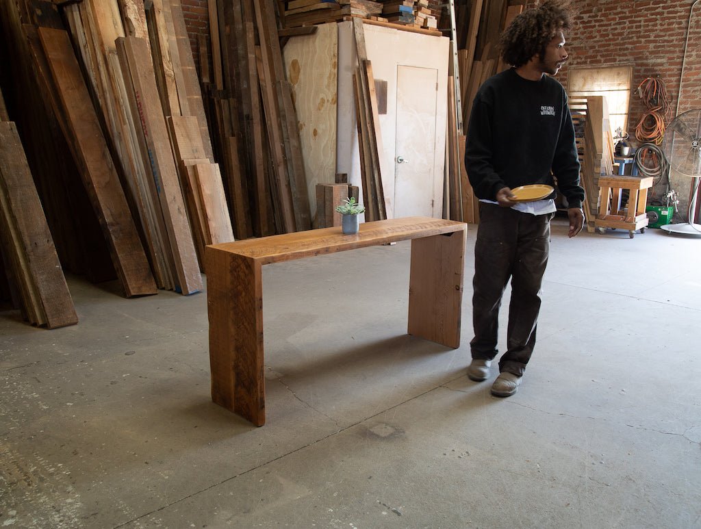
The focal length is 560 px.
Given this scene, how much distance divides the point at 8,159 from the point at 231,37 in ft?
11.7

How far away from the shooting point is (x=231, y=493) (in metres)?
2.00

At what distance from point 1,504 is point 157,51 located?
3990mm

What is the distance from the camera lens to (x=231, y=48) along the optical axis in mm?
6582

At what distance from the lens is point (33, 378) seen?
9.46 feet

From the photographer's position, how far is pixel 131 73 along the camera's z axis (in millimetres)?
4293

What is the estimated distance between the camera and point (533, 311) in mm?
2820

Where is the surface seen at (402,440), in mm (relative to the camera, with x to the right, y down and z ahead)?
(220, 748, 2361)

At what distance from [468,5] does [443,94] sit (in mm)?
2074

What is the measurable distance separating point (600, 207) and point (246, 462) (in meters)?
6.42

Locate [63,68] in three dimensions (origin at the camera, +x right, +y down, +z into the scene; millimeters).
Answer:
(-2257, -1539, 4363)

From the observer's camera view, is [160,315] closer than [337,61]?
Yes

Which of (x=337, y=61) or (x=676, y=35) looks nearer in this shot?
(x=337, y=61)

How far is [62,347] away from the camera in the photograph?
3.30 m

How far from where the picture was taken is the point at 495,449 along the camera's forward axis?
7.56ft

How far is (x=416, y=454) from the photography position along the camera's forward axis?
225 centimetres

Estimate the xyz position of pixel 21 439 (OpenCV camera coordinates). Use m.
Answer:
(-1.38, 0.73, 2.32)

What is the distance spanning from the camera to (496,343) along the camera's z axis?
300 cm

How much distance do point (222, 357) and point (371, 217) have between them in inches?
153

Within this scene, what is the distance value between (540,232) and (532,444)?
101cm

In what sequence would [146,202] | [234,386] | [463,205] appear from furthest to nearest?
[463,205] → [146,202] → [234,386]

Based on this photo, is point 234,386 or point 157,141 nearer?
point 234,386

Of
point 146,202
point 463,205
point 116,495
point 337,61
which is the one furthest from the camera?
point 463,205
